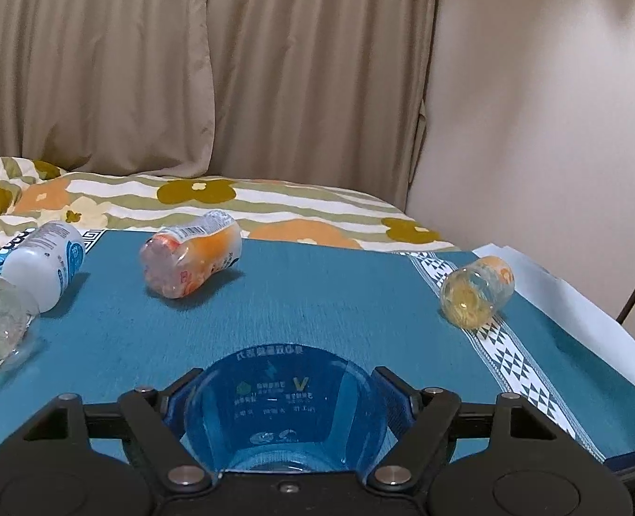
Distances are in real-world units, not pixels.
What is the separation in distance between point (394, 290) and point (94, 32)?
4.969ft

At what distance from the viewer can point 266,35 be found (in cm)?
116.9

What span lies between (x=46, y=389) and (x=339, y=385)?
0.611 feet

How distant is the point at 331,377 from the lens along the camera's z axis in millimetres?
125

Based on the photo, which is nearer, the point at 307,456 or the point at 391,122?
the point at 307,456

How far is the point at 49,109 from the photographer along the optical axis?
3.485 ft

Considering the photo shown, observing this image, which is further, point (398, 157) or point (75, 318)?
point (398, 157)

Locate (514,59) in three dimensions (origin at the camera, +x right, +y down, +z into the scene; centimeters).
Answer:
(64.4, -65.8, 86.8)

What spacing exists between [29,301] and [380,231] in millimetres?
947

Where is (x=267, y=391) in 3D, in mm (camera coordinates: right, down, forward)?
(-19, 52, 127)

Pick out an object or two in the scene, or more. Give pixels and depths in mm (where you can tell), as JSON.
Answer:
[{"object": "clear blue cup", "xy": [285, 410]}, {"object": "floral bedspread", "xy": [203, 199], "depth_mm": 1022}]

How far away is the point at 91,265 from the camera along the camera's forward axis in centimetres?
30.2

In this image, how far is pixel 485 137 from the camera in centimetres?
104.5

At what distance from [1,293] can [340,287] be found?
299 millimetres

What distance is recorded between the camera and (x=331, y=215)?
1095 mm

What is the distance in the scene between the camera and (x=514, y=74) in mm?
882

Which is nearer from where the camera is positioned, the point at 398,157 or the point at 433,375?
the point at 433,375

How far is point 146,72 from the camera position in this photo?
43.09 inches
